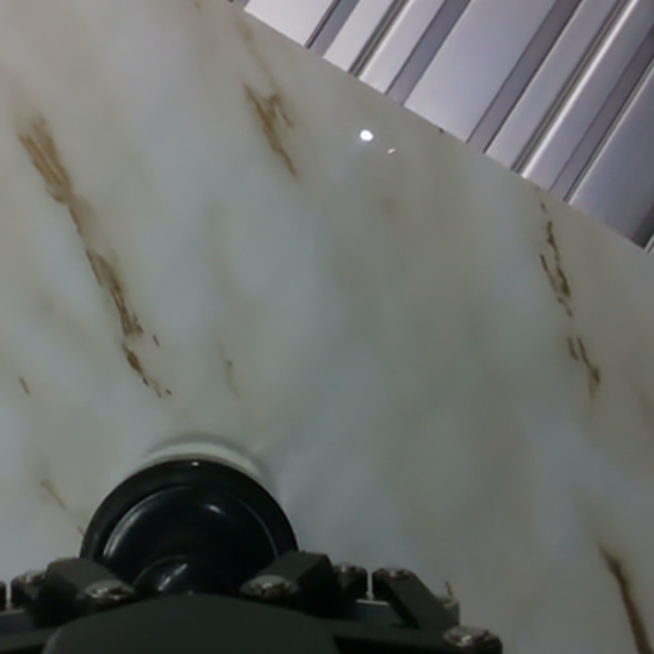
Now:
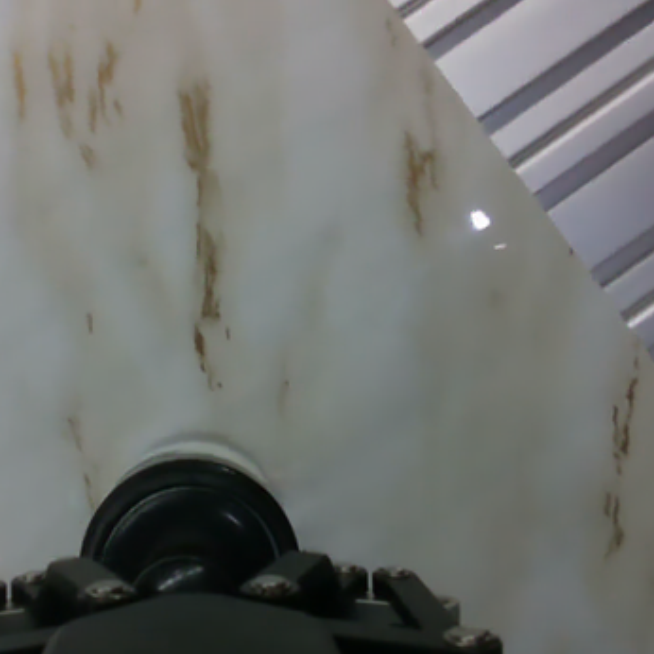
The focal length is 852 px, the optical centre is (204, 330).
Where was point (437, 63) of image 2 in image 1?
[247, 9]
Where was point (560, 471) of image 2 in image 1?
[517, 338]
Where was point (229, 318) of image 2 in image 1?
[151, 326]
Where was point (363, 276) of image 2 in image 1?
[260, 235]
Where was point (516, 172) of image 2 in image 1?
[361, 80]
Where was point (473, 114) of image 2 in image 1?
[299, 43]
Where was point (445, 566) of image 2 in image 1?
[447, 470]
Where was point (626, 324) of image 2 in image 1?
[521, 175]
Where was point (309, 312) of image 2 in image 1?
[223, 289]
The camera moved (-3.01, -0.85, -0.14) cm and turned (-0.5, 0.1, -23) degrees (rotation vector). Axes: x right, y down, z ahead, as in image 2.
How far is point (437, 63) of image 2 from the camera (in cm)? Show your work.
In image 1: (247, 9)
Lens distortion: small
With the camera's turn undone = (247, 9) rotated by (0.5, -0.1, 23) degrees = (370, 43)
Disparity in x = 370 - 437 = -67 px
Pixels from centre = 370 - 204 = 166 px
Depth = (focal length × move right - pixels from centre × move ahead) / disparity = (852 × (-3.01) - 166 × (-0.14)) / (-67) = (-2564.52 - (-23.24)) / (-67) = -2541.28 / (-67) = 37.9 cm
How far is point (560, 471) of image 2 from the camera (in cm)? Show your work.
In image 1: (517, 338)
Lens distortion: small
With the camera's turn undone = (517, 338) rotated by (0.5, -0.1, 23) degrees = (489, 452)
Disparity in x = 489 - 560 = -71 px
Pixels from centre = 489 - 204 = 285 px
Depth = (focal length × move right - pixels from centre × move ahead) / disparity = (852 × (-3.01) - 285 × (-0.14)) / (-71) = (-2564.52 - (-39.9)) / (-71) = -2524.62 / (-71) = 35.6 cm
